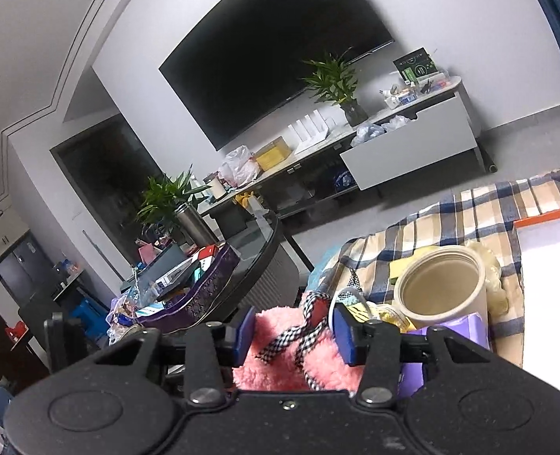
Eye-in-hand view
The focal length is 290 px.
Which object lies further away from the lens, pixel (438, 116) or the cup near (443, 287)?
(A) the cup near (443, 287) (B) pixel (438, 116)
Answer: B
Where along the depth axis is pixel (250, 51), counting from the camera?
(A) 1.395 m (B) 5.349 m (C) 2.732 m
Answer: A
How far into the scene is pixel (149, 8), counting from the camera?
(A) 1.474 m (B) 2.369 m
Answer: A
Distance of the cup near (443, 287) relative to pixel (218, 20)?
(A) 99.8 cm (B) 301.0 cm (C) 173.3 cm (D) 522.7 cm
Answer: C
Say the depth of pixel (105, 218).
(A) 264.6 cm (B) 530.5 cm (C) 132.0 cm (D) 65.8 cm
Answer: A
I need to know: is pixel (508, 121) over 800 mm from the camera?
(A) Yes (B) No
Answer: A
